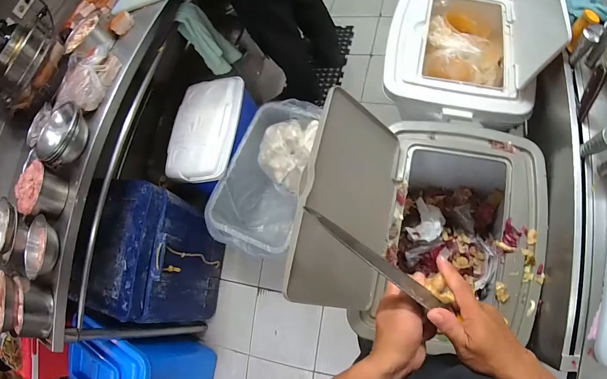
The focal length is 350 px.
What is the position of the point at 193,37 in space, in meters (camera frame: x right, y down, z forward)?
(-0.441, -0.579, 1.190)

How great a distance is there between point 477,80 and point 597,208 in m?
0.61

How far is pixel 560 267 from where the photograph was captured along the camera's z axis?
0.53m

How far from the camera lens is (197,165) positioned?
4.346 feet

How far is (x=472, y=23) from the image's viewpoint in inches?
39.08

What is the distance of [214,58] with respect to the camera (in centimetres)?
127.1

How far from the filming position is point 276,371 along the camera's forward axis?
4.369 ft

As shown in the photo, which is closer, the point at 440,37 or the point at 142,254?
the point at 440,37

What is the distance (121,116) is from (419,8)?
0.93 meters

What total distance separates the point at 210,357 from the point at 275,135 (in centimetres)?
97.9

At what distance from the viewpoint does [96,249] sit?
109.0 cm

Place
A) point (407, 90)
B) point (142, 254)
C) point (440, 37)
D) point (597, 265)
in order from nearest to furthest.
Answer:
1. point (597, 265)
2. point (407, 90)
3. point (440, 37)
4. point (142, 254)

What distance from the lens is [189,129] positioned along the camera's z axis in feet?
4.53

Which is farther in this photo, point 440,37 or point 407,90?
point 440,37

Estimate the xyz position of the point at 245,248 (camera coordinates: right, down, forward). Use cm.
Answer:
(-21.1, 20.5, 121.7)

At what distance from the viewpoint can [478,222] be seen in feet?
2.88

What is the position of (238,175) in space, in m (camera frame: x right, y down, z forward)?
(-0.262, -0.059, 1.365)

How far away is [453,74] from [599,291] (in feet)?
2.45

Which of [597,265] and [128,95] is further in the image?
[128,95]

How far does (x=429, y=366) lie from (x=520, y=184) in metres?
0.47

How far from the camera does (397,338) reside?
34.4cm

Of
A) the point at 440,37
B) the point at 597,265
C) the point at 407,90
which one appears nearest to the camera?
the point at 597,265

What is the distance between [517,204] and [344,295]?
41.0cm
